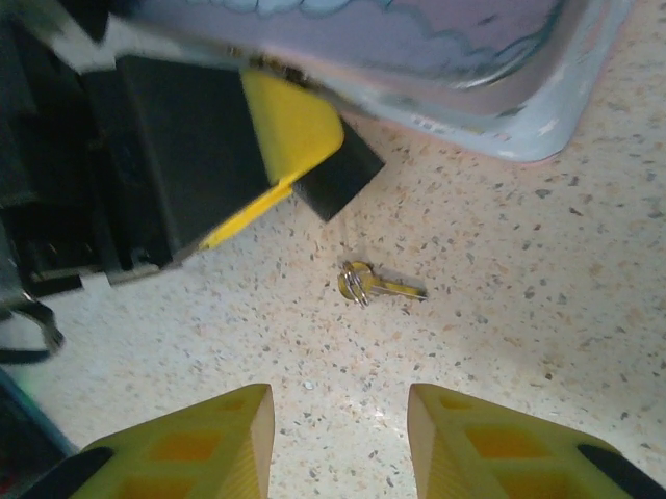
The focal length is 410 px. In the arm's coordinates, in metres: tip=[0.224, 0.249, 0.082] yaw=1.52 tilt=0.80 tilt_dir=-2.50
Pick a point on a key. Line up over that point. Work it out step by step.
Key: pixel (376, 284)
Going straight down, the gripper lands at: (446, 365)
Error right in the picture ~ -0.028 m
Error up in the picture ~ 0.032 m
Picture right, in the arm's axes = (cos(yaw), sin(yaw)) = (cos(1.52), sin(1.52)) = (0.051, 0.999)
Picture up, in the arm's axes = (-sin(yaw), cos(yaw)) = (-0.999, 0.051)
Move = error right * picture right + error up * picture up = -0.028 * (0.051, 0.999) + 0.032 * (-0.999, 0.051) = (-0.033, -0.026) m
New position = tip + move = (0.224, 0.249) + (-0.033, -0.026) = (0.191, 0.223) m
Length of the move = sqrt((-0.033)**2 + (-0.026)**2) = 0.042 m
Lined up to begin with (within 0.02 m)? 0.042 >= 0.02, so no
